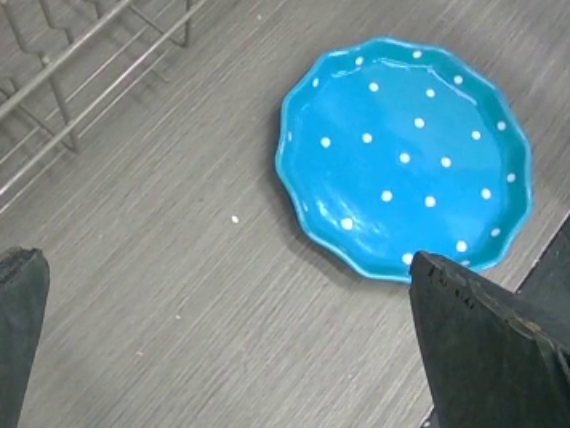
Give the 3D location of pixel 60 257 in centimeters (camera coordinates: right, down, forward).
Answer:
(-15.4, 3.0, 42.3)

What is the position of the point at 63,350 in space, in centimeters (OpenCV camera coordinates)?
(-14.6, 8.9, 40.8)

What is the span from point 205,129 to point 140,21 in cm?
10.3

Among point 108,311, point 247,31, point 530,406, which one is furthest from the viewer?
point 247,31

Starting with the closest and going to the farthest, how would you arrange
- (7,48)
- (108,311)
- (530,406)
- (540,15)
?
(530,406) < (108,311) < (7,48) < (540,15)

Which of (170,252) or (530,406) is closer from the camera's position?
(530,406)

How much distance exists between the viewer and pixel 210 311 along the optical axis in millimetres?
433

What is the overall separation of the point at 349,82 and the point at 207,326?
215 mm

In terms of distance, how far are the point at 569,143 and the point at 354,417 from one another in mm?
285

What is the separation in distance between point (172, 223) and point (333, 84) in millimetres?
165

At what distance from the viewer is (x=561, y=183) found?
515 millimetres

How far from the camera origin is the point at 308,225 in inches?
17.34

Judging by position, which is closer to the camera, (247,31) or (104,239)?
(104,239)

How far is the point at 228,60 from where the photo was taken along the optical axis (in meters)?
0.488

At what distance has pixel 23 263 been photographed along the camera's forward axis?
12.8cm

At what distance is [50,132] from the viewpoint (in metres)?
0.431

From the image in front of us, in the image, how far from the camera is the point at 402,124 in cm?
49.0

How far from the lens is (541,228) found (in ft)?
1.640

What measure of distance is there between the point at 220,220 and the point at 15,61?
7.67 inches

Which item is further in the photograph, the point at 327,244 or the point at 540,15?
the point at 540,15

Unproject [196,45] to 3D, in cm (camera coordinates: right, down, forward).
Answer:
(-7.0, -13.3, 48.7)

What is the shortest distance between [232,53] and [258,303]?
197 millimetres

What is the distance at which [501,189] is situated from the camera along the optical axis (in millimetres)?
490
